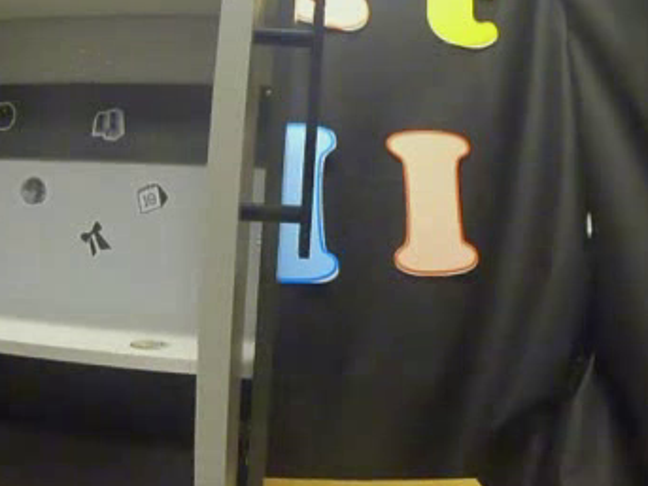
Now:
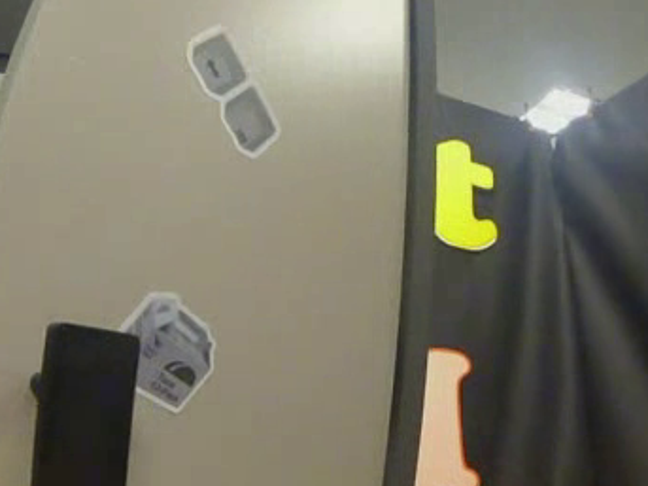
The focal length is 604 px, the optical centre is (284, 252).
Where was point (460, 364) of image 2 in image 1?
[456, 145]
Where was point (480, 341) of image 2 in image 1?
[482, 127]
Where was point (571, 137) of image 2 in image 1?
out of view
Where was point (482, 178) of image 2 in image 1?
out of view
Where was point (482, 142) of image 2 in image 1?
out of view
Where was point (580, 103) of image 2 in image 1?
out of view
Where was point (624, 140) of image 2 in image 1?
out of view
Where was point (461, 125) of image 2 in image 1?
out of view
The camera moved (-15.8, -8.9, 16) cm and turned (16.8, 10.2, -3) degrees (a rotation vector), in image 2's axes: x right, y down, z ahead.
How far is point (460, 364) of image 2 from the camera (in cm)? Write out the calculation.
Match in image 1: (456, 145)
Lens distortion: too large to triangulate
Depth ≈ 93.5 cm
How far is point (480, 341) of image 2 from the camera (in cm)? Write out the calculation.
Match in image 1: (482, 127)
Lens distortion: too large to triangulate
Depth ≈ 96.5 cm
